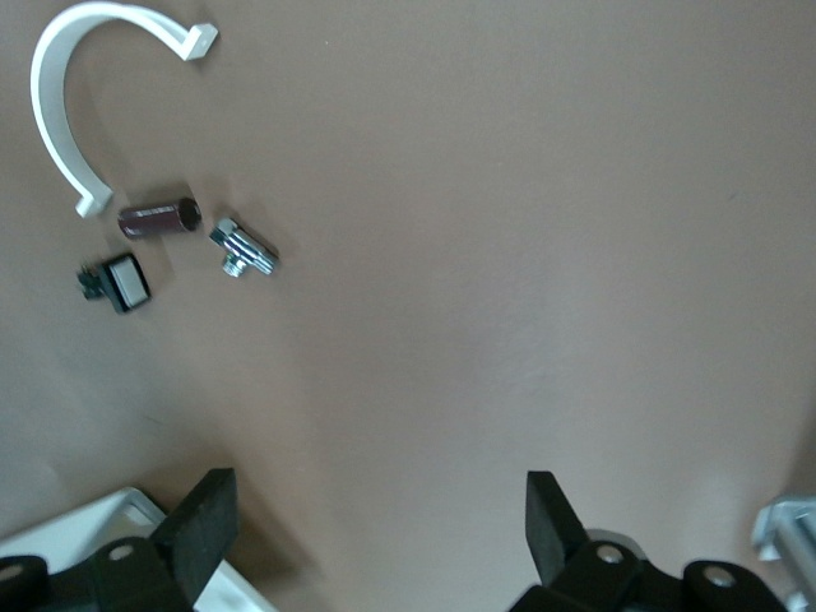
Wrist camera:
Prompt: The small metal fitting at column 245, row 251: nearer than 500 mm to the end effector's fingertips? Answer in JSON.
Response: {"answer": true}

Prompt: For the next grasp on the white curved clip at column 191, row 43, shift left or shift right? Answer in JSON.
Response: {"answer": "left"}

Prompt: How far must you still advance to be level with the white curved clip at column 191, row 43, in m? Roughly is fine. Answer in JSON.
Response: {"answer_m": 0.21}

